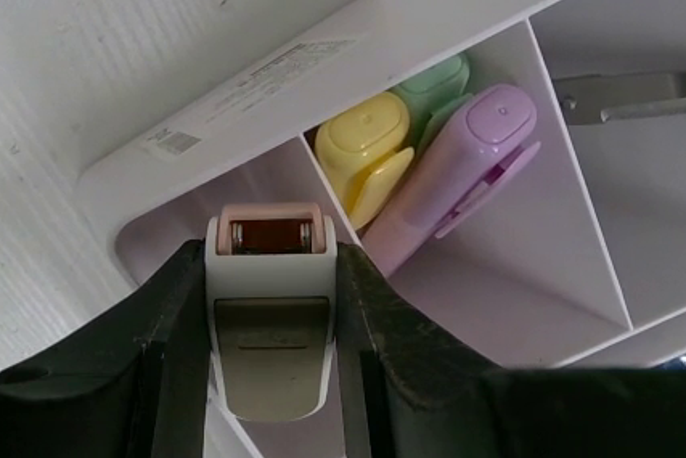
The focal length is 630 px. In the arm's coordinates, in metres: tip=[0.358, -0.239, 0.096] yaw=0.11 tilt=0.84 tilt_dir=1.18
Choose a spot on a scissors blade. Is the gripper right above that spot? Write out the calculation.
Scissors blade: at (685, 94)
Spot straight below the gripper: (278, 241)
Offset right in the image ≈ 0.098 m
Offset up in the image ≈ 0.033 m
Image right, in the arm's axes = (cos(yaw), sin(yaw)) = (cos(0.11), sin(0.11)) = (0.994, 0.110)
Image up, in the arm's axes = (-sin(yaw), cos(yaw)) = (-0.110, 0.994)
Move = offset right × image right + offset up × image up = 0.098 × (0.994, 0.110) + 0.033 × (-0.110, 0.994) = (0.094, 0.044) m
Target = tip + move = (0.358, -0.239) + (0.094, 0.044) = (0.452, -0.195) m
Length of the move = √(0.094² + 0.044²) = 0.104 m
Lined up (within 0.02 m)? 0.104 ≥ 0.02, so no
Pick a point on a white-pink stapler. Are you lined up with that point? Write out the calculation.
White-pink stapler: at (272, 293)
Spot straight below the gripper: (278, 241)
Offset right in the image ≈ -0.010 m
Offset up in the image ≈ -0.004 m
Image right, in the arm's axes = (cos(yaw), sin(yaw)) = (cos(0.11), sin(0.11)) = (0.994, 0.110)
Image up, in the arm's axes = (-sin(yaw), cos(yaw)) = (-0.110, 0.994)
Move = offset right × image right + offset up × image up = -0.010 × (0.994, 0.110) + (-0.004) × (-0.110, 0.994) = (-0.010, -0.005) m
Target = tip + move = (0.358, -0.239) + (-0.010, -0.005) = (0.348, -0.244) m
Length of the move = √((-0.010)² + (-0.005)²) = 0.011 m
Lined up (within 0.02 m)? 0.011 < 0.02, so yes
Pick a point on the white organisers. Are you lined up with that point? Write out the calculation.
White organisers: at (267, 84)
Spot straight below the gripper: (278, 241)
Offset right in the image ≈ 0.017 m
Offset up in the image ≈ 0.035 m
Image right, in the arm's axes = (cos(yaw), sin(yaw)) = (cos(0.11), sin(0.11)) = (0.994, 0.110)
Image up, in the arm's axes = (-sin(yaw), cos(yaw)) = (-0.110, 0.994)
Move = offset right × image right + offset up × image up = 0.017 × (0.994, 0.110) + 0.035 × (-0.110, 0.994) = (0.013, 0.037) m
Target = tip + move = (0.358, -0.239) + (0.013, 0.037) = (0.371, -0.202) m
Length of the move = √(0.013² + 0.037²) = 0.039 m
Lined up (within 0.02 m)? 0.039 ≥ 0.02, so no
